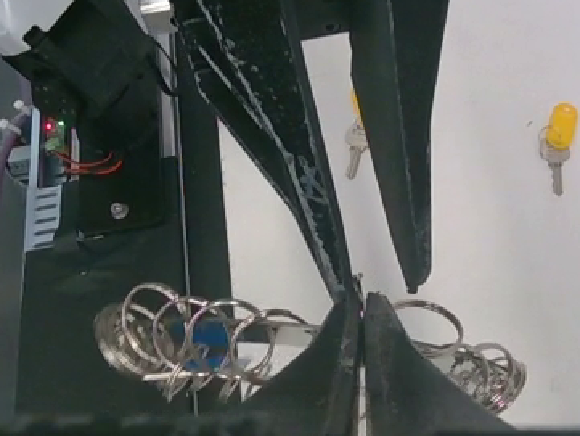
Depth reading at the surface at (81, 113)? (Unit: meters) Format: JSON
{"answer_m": 0.481}
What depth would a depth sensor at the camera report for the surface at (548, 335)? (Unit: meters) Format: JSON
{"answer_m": 0.450}
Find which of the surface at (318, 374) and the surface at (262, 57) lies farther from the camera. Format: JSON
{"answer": "surface at (262, 57)"}
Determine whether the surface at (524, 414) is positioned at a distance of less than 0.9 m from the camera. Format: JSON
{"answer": true}
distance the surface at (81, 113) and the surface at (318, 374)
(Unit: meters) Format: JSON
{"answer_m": 0.426}
